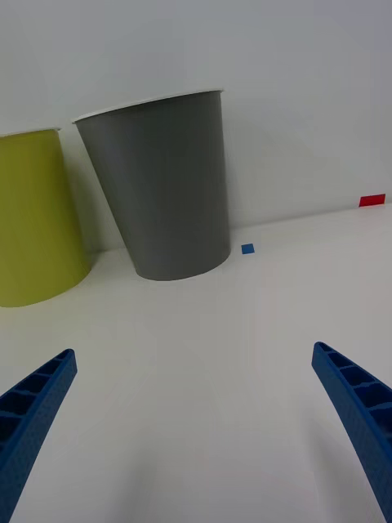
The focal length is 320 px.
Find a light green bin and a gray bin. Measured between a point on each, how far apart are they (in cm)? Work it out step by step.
Light green bin: at (33, 221), depth ≈ 43.8 cm
Gray bin: at (167, 189), depth ≈ 39.8 cm
Offset in the image plane ≈ 19.1 cm
Depth offset = 43.8 - 39.8 = 4.0 cm
Distance = sqrt(offset in the image plane^2 + depth offset^2) = sqrt(19.1^2 + 4.0^2) = 19.5 cm
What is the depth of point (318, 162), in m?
0.558
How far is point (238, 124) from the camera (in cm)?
53.3
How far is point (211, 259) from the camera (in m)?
0.463
